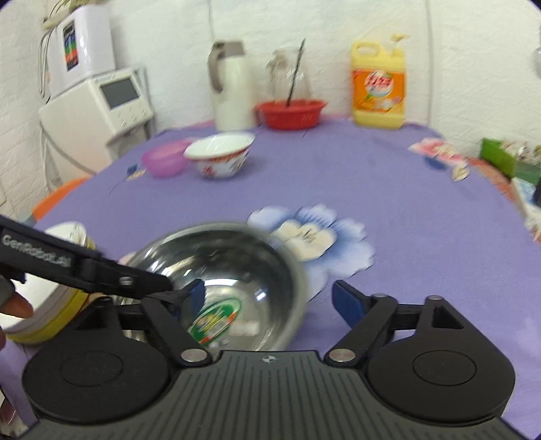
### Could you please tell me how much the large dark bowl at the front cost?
Sorry, the photo doesn't show what the bowl cost, so I can't tell.

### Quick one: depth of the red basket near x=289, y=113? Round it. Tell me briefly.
Roughly 0.55 m.

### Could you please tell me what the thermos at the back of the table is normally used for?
Keeping drinks hot or cold.

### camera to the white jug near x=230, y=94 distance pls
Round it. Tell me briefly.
The white jug near x=230, y=94 sits about 0.58 m away.

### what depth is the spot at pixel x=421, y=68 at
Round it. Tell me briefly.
I'd say 0.54 m.

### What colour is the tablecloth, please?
Purple.

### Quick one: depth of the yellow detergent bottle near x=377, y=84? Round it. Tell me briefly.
0.52 m.

